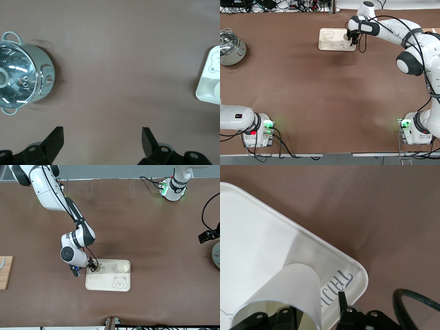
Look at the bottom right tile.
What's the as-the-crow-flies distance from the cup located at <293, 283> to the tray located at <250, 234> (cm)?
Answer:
Around 9.4cm.
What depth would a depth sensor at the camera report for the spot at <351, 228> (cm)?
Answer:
Around 16.8cm.
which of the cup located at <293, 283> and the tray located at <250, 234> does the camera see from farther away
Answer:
The tray.
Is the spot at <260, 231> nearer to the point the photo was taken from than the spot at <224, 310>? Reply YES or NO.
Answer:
YES.
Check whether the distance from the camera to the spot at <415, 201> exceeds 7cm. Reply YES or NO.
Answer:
YES.
